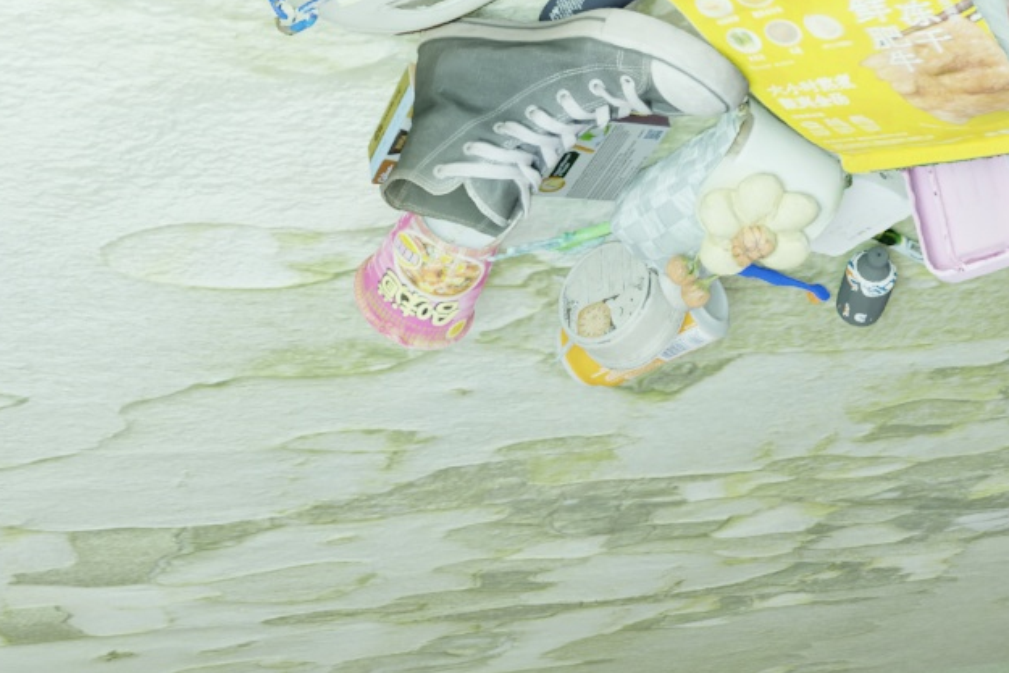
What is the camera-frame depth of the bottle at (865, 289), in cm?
135.3
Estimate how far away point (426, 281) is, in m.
1.062
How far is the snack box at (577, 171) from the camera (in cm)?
103.9
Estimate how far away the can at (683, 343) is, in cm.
129.1
